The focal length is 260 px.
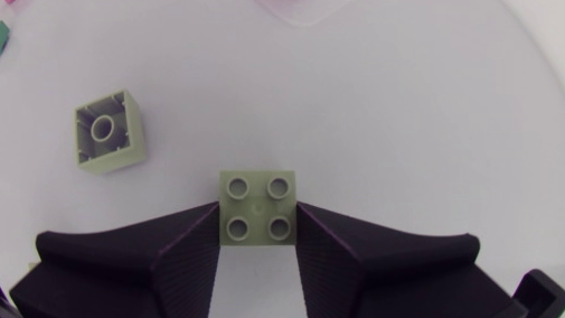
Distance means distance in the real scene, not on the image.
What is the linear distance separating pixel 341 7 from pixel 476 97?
136 mm

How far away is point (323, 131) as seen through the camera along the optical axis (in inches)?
5.31

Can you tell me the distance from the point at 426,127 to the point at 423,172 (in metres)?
0.032

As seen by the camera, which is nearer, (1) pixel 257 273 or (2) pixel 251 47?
(1) pixel 257 273

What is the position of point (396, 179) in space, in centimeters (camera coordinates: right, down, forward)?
(6.5, 1.3, 13.5)

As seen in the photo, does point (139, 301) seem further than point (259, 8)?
No

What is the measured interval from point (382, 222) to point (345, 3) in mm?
157

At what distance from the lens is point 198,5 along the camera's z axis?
0.145m

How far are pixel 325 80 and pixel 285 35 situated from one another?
3.9 cm

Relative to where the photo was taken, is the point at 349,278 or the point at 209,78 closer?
the point at 349,278

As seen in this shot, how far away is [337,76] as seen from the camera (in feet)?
0.477

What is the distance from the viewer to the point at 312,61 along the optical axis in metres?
0.145

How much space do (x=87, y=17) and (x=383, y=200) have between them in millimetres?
244

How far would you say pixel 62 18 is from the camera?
0.419 feet

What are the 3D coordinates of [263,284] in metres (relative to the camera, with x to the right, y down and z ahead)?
(-0.008, 0.060, 0.111)

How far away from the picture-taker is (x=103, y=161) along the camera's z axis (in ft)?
0.307

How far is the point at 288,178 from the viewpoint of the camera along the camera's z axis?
100 mm

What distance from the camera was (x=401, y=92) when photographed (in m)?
0.151

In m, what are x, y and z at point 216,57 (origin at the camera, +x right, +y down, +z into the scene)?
(-0.038, -0.059, 0.137)

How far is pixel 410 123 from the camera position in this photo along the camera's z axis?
5.74 inches

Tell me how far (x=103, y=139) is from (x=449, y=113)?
0.698 ft
